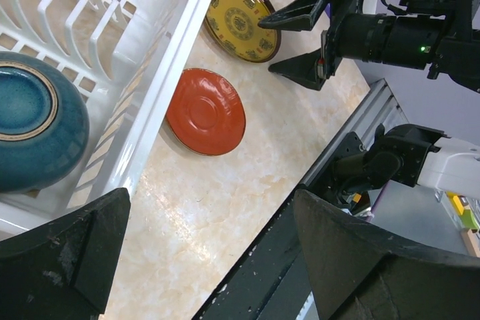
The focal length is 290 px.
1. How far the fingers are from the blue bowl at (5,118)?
about 16.3 centimetres
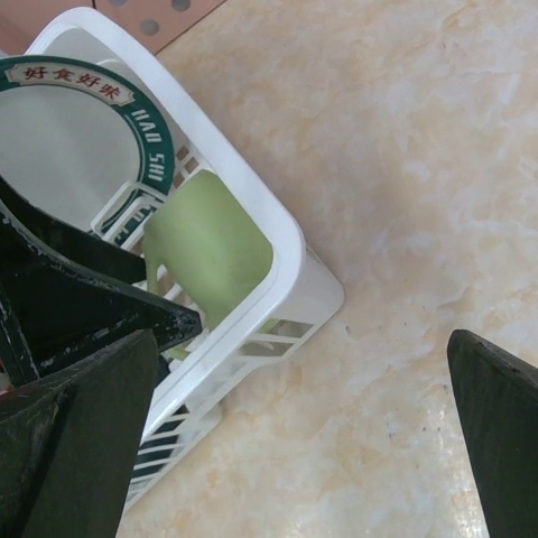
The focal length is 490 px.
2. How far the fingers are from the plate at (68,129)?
about 33.0 centimetres
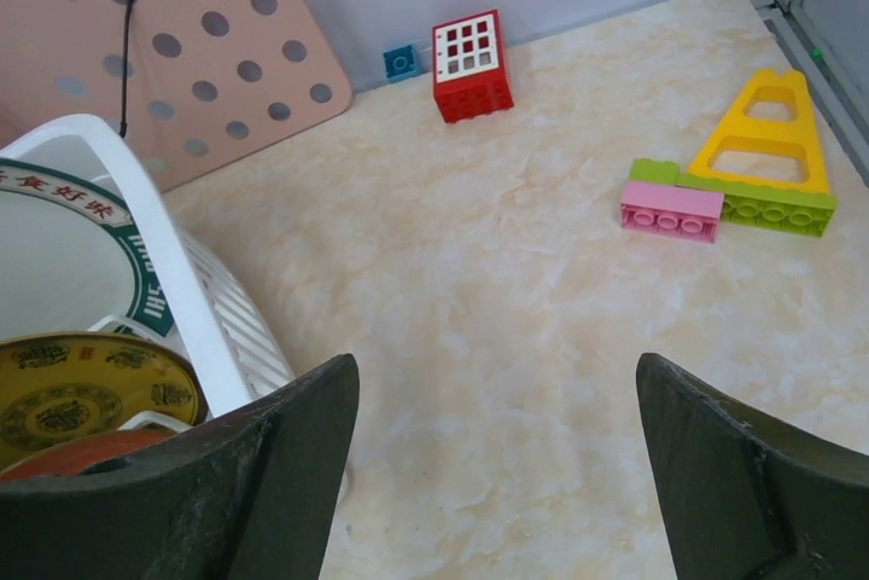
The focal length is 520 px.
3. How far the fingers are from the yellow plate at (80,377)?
about 28.8 centimetres
